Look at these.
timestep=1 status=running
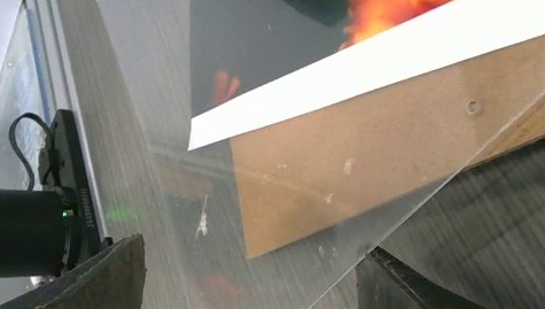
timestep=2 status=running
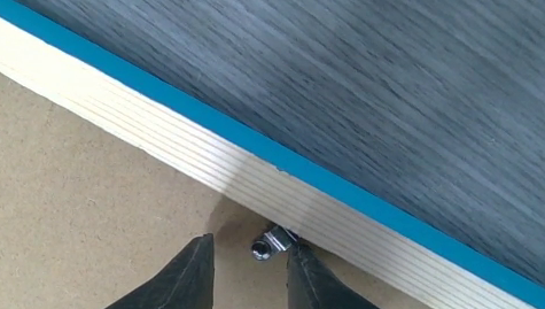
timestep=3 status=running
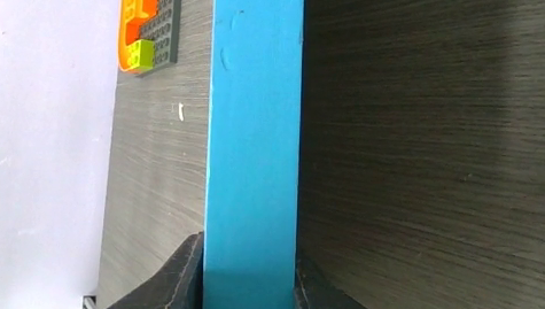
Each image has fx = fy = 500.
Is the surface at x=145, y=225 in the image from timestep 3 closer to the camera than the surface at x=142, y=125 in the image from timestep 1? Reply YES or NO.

NO

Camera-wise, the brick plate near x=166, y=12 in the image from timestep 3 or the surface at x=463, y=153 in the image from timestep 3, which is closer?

the surface at x=463, y=153 in the image from timestep 3

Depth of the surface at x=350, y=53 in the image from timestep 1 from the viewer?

162 mm

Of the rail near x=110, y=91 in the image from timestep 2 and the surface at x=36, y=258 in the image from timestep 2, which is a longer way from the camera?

the surface at x=36, y=258 in the image from timestep 2

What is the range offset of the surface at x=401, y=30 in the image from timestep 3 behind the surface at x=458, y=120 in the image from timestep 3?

38 mm

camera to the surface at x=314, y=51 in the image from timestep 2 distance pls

143 mm

